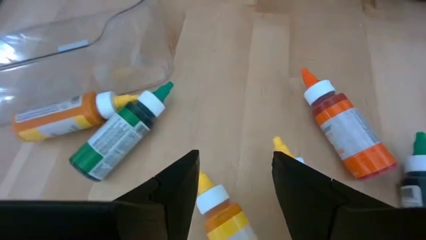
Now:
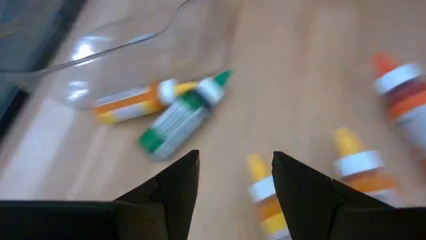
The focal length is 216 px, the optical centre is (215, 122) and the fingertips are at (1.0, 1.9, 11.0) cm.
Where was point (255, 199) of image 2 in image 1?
[203, 210]
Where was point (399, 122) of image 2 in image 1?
[322, 129]
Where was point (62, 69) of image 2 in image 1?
out of view
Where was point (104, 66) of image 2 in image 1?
[30, 75]
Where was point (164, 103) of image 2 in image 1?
[101, 116]
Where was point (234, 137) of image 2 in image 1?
[178, 150]
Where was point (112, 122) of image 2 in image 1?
[39, 139]
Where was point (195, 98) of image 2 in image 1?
[134, 112]
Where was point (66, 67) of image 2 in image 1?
out of view
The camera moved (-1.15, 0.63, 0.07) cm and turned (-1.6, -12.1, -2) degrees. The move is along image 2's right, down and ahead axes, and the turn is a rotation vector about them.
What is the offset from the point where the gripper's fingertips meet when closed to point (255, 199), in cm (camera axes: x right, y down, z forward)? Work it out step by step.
Same point in image 1: (203, 210)
Lens distortion: small
Without the rotation = (203, 210) rotated by (1.6, 12.1, 2) degrees = (246, 204)
Shift in x = 246 - 255 = -9 px, too small to triangulate
Depth by eye ~ 17.3 cm
Right of the camera = (x - centre x) * depth / focal length = (255 - 215) * 17.3 / 216 = 3.2 cm
Down from the camera = (y - centre y) * depth / focal length = (199 - 122) * 17.3 / 216 = 6.2 cm
From the fingertips = (right, down, depth) - fingertips = (3.2, 6.2, 17.3) - (1.0, 1.9, 11.0) = (2.2, 4.3, 6.3) cm
Between the fingers? no
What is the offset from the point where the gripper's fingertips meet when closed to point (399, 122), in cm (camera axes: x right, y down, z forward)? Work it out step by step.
Same point in image 1: (322, 129)
Lens distortion: small, but there's too little parallax to triangulate reliably
Depth by eye ~ 18.4 cm
Right of the camera ~ 15.9 cm
Down from the camera ~ 0.0 cm
From the fingertips = (right, down, depth) - fingertips = (15.9, 0.0, 18.4) - (1.0, 1.9, 11.0) = (14.9, -1.9, 7.4) cm
Between the fingers? no
